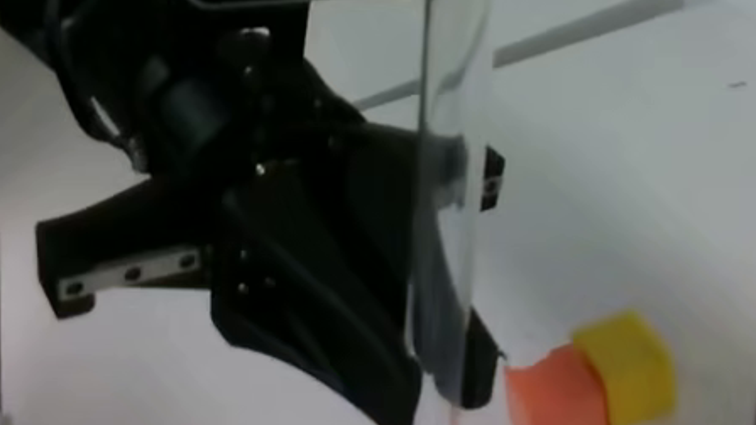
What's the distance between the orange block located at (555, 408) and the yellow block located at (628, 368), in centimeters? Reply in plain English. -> The orange block located at (555, 408) and the yellow block located at (628, 368) sit about 3.8 centimetres from each other.
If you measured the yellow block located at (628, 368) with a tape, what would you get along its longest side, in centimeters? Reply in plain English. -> The longest measurement of the yellow block located at (628, 368) is around 5.1 centimetres.
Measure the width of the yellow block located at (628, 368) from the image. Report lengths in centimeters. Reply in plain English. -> The span of the yellow block located at (628, 368) from edge to edge is 3.4 centimetres.
